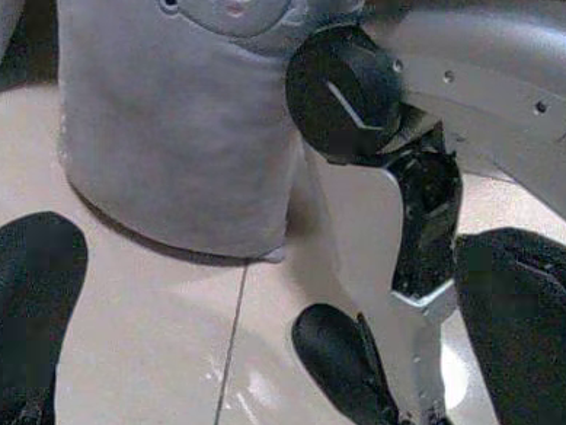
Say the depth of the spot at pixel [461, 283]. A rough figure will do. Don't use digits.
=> eleven centimetres
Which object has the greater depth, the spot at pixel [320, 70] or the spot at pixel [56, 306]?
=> the spot at pixel [320, 70]
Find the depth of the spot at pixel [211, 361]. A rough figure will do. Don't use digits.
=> sixty centimetres
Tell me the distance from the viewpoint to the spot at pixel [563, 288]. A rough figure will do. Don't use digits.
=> eight centimetres
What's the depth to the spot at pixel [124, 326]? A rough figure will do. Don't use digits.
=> fifty-nine centimetres
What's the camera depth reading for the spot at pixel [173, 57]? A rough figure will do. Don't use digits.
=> forty-two centimetres
